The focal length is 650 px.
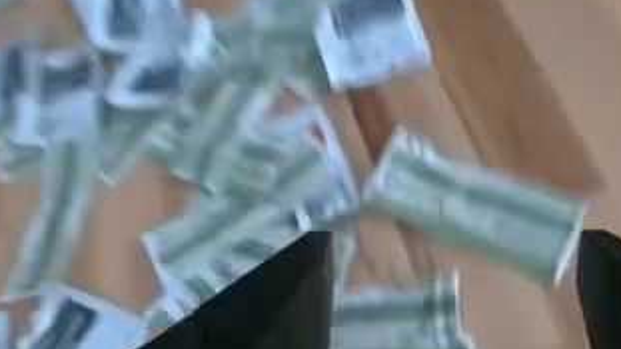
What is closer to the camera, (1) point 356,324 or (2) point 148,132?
(1) point 356,324

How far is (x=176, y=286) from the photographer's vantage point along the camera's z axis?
11.52 inches

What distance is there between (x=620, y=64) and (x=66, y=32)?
296 millimetres

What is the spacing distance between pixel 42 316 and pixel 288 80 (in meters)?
0.153

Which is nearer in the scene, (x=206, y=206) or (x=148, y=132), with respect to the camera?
(x=206, y=206)

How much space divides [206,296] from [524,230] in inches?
5.37

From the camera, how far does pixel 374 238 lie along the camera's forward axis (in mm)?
275

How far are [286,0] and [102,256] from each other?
0.155 meters

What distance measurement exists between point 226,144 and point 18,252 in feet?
0.363

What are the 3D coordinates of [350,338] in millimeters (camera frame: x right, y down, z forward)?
(17, 65, 260)

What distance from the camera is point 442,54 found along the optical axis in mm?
302

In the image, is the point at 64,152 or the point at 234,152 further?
the point at 64,152

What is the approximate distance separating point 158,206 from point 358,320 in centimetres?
11.2

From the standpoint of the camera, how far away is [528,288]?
247mm

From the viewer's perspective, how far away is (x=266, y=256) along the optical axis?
28.6 centimetres

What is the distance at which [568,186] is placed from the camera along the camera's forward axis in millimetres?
258

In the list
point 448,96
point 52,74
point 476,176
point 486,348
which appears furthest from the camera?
point 52,74

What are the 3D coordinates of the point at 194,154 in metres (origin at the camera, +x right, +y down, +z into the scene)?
(-0.053, -0.010, 0.320)

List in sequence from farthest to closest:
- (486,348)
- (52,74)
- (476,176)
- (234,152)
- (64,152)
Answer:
1. (52,74)
2. (64,152)
3. (234,152)
4. (476,176)
5. (486,348)

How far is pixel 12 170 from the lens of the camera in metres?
0.353

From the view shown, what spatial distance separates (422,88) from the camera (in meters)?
0.298

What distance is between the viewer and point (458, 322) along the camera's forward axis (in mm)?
250

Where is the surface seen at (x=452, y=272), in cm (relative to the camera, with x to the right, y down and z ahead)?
(5.8, 4.0, 25.9)
